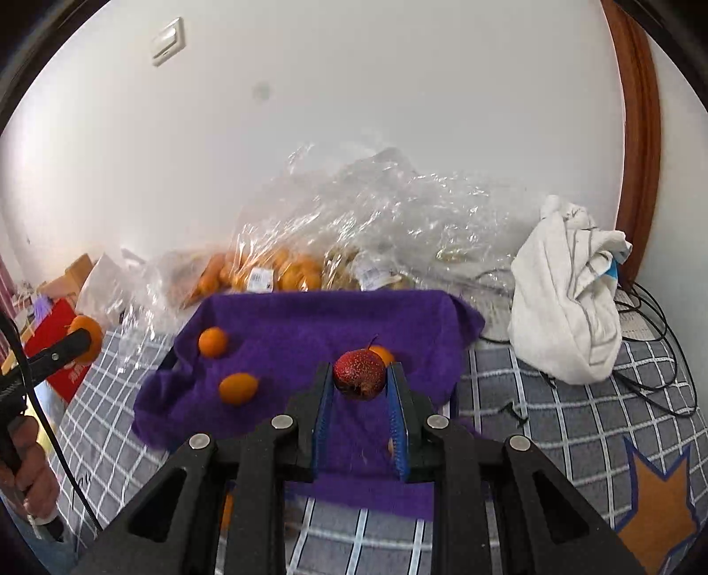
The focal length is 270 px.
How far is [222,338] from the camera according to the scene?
0.304m

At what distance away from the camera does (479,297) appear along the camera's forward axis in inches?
12.49

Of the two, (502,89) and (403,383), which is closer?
(403,383)

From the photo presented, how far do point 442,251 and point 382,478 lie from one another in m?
0.288

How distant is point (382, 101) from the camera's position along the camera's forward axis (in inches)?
12.25

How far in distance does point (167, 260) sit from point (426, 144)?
1.533 feet

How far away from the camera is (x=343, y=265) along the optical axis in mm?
360

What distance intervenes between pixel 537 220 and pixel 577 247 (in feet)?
0.628

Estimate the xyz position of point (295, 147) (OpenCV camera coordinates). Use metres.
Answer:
(-0.099, -0.239, 0.369)

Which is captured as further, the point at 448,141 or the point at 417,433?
the point at 448,141

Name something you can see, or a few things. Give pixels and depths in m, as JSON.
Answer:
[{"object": "small red fruit", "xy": [359, 374], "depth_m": 0.109}, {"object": "purple towel", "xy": [310, 327], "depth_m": 0.323}, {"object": "checked bedcover", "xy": [575, 420], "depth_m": 0.170}]

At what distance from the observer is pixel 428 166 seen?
36.1 centimetres

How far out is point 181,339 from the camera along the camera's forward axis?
0.299 metres

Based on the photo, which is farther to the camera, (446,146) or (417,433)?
(446,146)

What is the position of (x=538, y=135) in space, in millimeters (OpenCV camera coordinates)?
(270, -250, 288)

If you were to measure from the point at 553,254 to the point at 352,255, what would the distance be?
9.81 inches

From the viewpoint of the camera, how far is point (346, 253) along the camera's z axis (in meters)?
0.374

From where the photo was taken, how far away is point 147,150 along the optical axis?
0.379 metres
